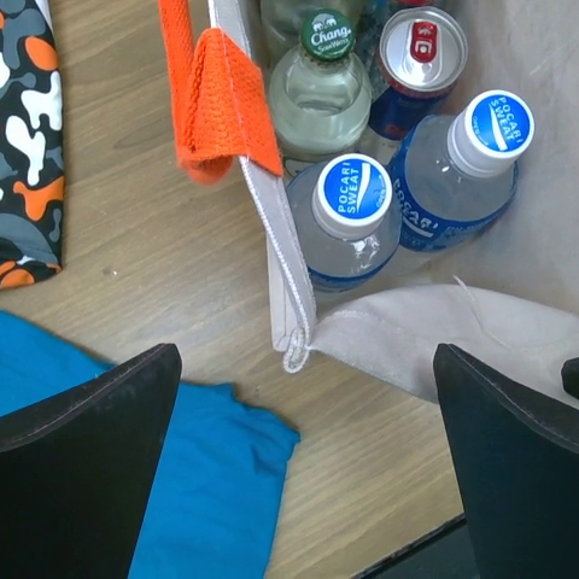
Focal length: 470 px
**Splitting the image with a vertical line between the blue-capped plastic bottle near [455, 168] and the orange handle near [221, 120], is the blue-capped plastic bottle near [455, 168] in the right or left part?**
right

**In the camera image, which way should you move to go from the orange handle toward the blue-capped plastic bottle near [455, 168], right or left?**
right

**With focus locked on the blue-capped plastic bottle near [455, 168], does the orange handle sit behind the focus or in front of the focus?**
in front of the focus

